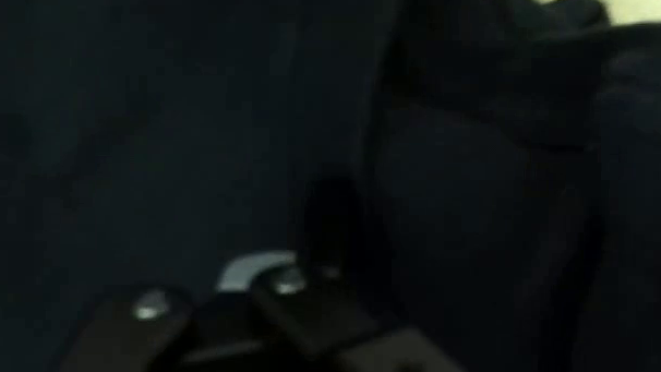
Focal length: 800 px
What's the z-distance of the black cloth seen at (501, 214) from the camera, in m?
0.151
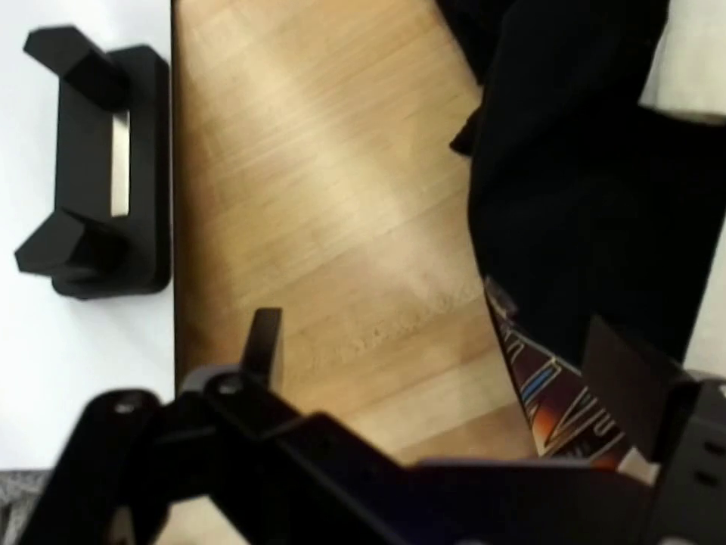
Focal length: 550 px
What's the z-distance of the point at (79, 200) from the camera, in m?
0.281
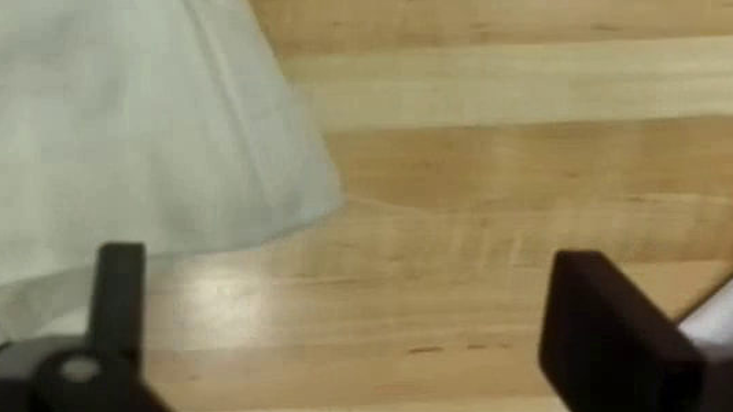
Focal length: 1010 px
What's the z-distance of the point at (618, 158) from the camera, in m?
0.351
